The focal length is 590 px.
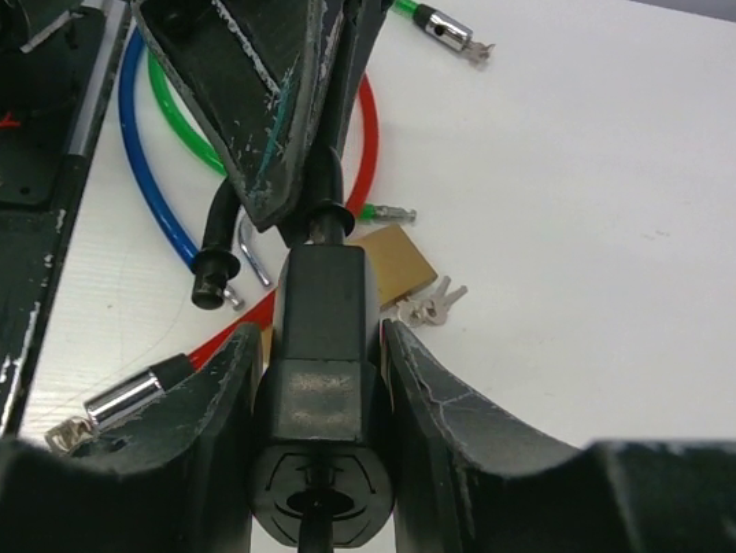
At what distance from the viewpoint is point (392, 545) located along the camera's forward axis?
13.23 inches

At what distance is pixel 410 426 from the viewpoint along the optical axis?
9.9 cm

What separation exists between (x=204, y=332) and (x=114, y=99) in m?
0.205

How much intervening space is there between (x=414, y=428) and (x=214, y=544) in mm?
34

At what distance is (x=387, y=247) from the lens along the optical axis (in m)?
0.414

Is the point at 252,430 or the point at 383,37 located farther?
the point at 383,37

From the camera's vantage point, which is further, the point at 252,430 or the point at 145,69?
the point at 145,69

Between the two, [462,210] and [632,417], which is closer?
[632,417]

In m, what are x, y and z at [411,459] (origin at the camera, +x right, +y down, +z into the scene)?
(0.007, 0.031, 0.101)

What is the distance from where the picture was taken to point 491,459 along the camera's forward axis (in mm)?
67

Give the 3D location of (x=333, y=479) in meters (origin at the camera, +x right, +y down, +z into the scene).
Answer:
(-0.006, 0.036, 0.105)

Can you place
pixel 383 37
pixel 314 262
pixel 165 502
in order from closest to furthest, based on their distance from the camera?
1. pixel 165 502
2. pixel 314 262
3. pixel 383 37

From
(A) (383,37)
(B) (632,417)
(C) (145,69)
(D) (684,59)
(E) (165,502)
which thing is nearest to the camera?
(E) (165,502)

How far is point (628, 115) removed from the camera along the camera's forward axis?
1.905 feet

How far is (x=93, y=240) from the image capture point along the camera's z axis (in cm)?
37.7

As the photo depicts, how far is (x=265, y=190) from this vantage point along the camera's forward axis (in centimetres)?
15.9

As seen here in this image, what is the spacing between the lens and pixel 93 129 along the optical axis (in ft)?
1.374

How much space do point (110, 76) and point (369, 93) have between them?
0.206 m

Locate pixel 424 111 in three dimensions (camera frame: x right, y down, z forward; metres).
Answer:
(0.048, -0.142, 0.513)

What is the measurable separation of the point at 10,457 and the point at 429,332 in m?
0.379

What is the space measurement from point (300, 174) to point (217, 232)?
0.030 meters

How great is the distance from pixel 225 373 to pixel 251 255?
0.299 metres

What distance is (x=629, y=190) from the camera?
20.89 inches
